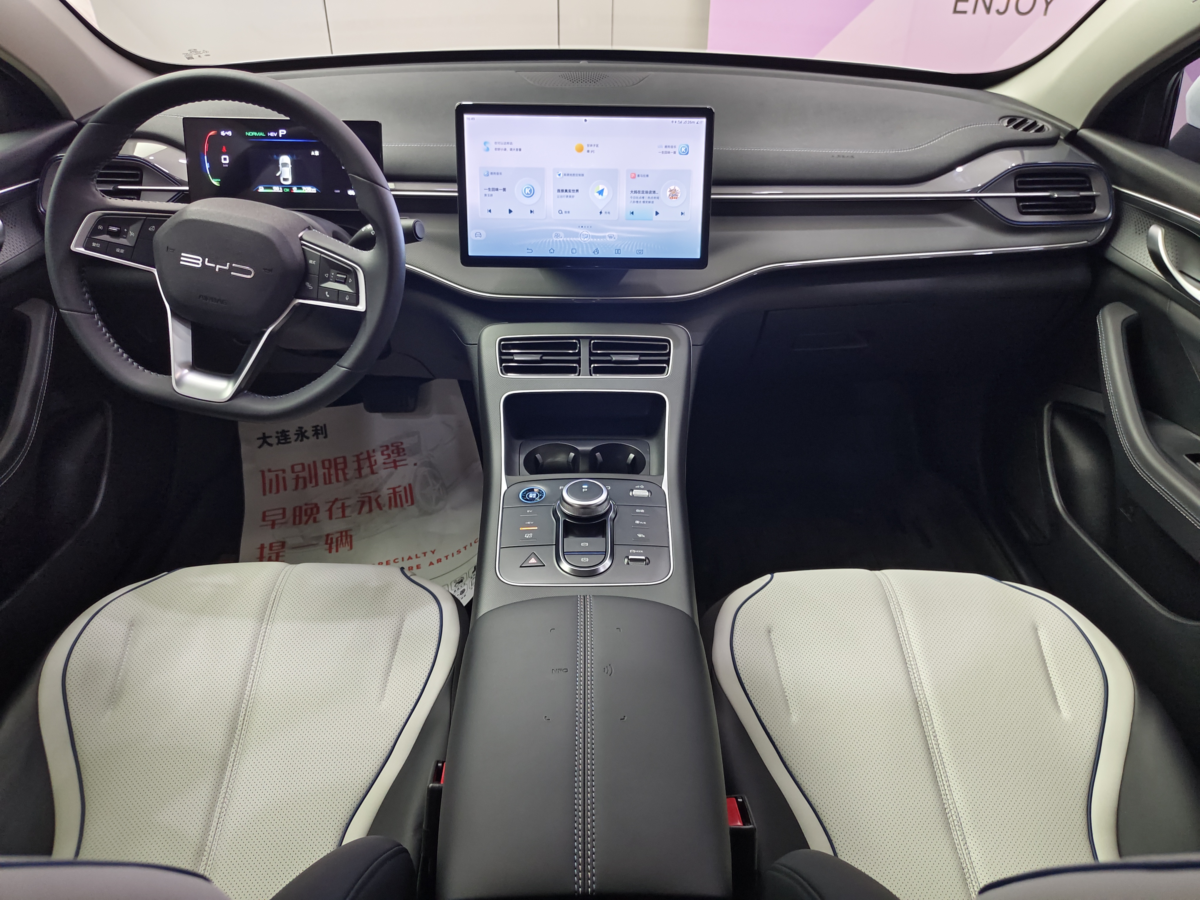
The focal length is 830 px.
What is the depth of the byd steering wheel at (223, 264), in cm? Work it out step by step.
Endpoints: (46, 244), (405, 244)
Actual size: about 38.6 cm
Size in pixels = 405 - 46 = 359 px
Depth = focal length * actual size / size in pixels = 830 * 38.6 / 359 = 89.2 cm
